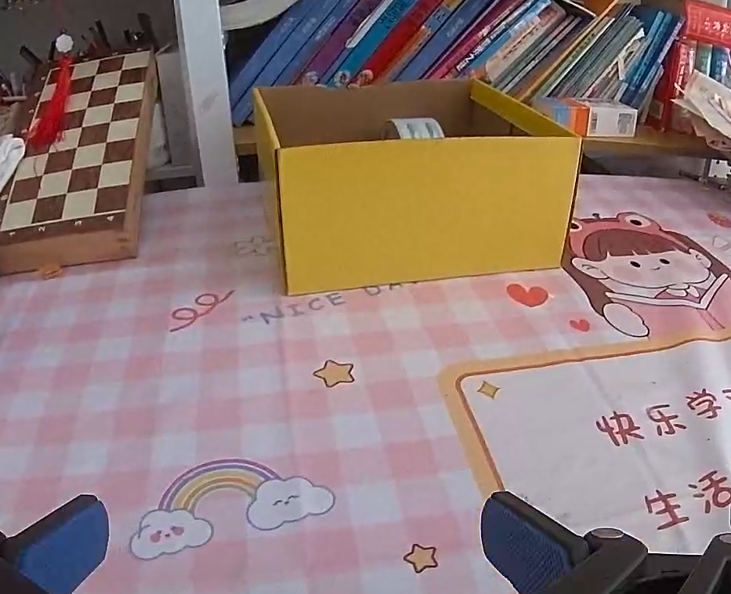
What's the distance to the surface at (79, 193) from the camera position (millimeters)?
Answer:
474
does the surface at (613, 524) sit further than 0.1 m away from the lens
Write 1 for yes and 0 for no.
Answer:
1
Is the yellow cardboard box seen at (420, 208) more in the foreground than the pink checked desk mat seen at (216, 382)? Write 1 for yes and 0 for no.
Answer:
0
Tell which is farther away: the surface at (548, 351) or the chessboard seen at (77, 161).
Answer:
chessboard seen at (77, 161)
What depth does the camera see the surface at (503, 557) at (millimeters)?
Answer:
119
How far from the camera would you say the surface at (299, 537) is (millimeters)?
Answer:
262
